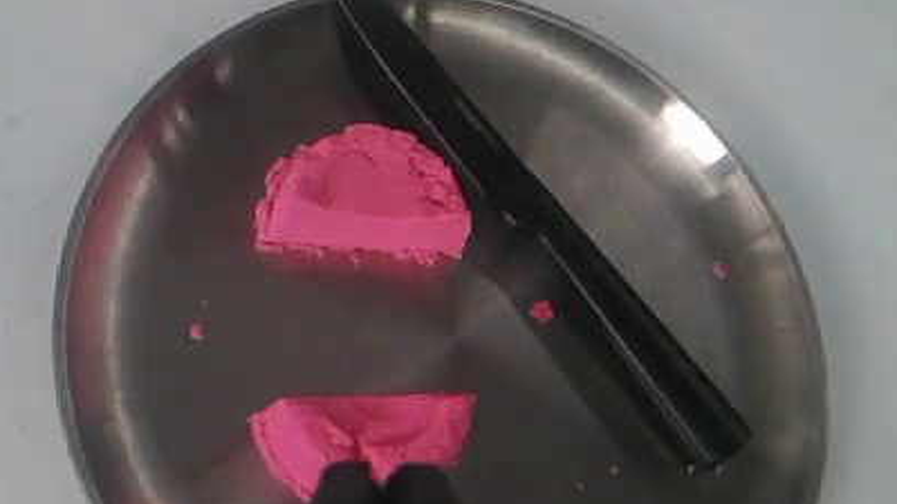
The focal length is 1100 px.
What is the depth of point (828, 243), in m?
0.43
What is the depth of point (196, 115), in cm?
37.5
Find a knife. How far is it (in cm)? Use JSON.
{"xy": [629, 343], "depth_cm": 38.1}
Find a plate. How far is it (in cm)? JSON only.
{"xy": [164, 272], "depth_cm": 35.8}
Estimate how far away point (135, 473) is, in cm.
33.2
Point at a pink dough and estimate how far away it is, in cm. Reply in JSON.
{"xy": [389, 433], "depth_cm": 33.1}
